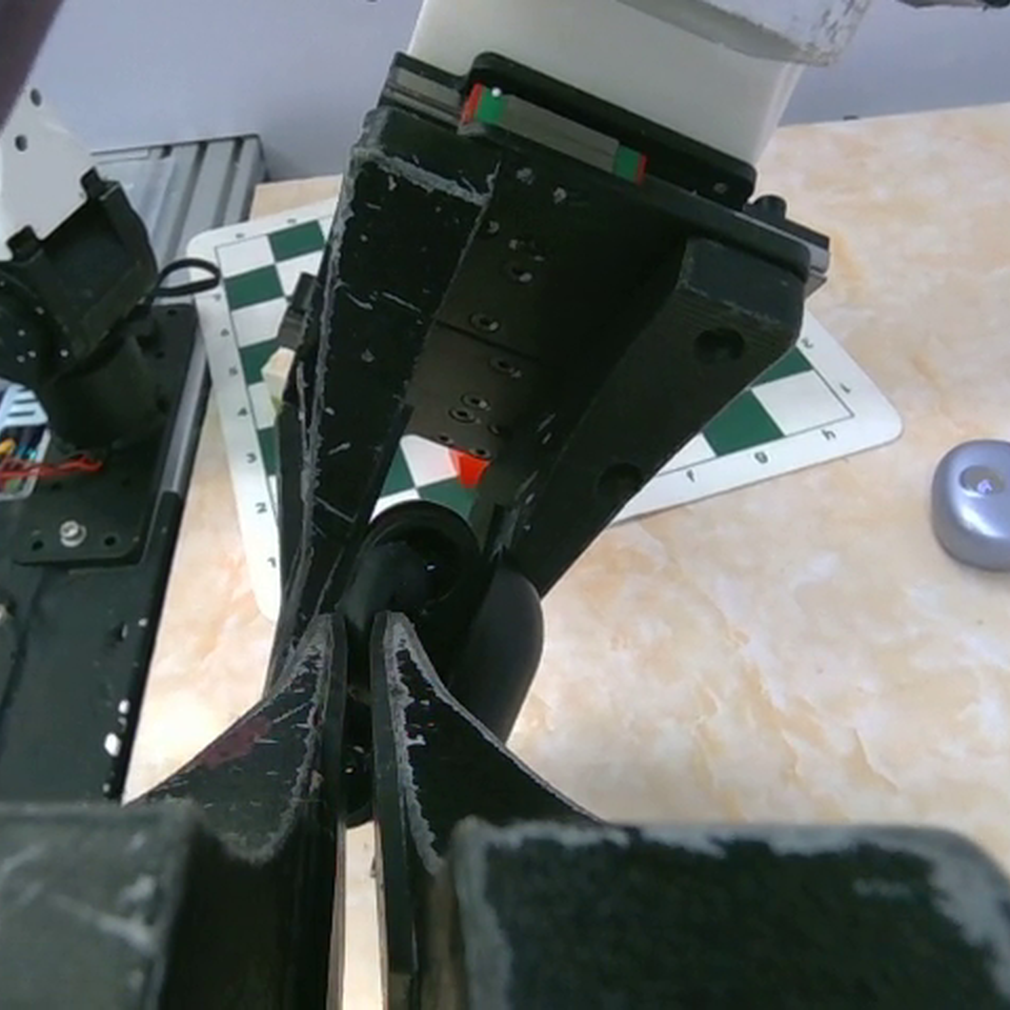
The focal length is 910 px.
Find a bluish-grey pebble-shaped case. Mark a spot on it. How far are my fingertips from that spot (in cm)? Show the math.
Where the fingertips would meet: pixel (365, 637), depth: about 14.9 cm
Bluish-grey pebble-shaped case: pixel (998, 508), depth: about 38.9 cm
Ahead = object depth - fingertip depth = 38.9 - 14.9 = 24.0 cm
Right of the fingertips: about 26.6 cm
Down from the fingertips: about -2.2 cm
Total distance = sqrt(ahead^2 + right^2 + down^2) = sqrt(24.0^2 + 26.6^2 + (-2.2)^2) = 35.9 cm
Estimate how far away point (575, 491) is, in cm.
16.5
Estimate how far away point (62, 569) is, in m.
0.47
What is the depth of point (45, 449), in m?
0.53
